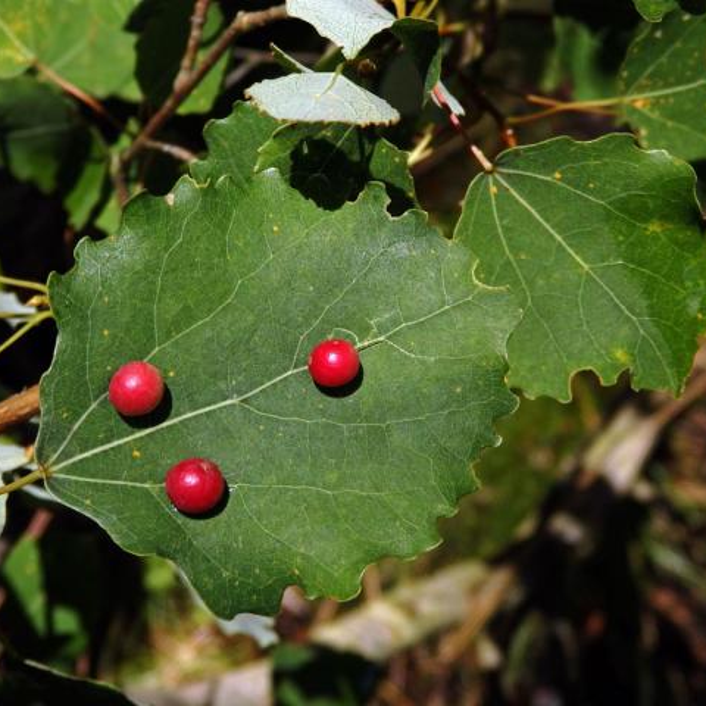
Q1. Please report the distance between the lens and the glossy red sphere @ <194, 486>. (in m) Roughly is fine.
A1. 0.15

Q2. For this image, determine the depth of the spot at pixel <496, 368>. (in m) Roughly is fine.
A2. 0.15

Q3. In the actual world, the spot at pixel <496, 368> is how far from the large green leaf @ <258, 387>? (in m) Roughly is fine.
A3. 0.03

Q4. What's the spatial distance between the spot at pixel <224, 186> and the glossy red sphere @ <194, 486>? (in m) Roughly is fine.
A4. 0.03

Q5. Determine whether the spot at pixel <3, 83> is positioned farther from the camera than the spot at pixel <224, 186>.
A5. yes

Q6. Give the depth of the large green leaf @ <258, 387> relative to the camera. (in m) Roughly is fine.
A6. 0.16

